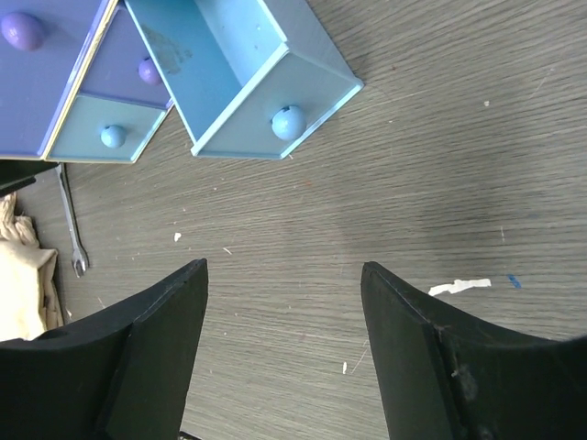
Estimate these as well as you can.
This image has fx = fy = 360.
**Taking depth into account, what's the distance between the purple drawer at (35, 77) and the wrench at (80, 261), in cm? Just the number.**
27.8

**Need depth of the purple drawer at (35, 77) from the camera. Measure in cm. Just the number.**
23.0

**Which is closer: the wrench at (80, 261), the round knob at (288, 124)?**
round knob

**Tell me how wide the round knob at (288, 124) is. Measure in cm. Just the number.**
1.8

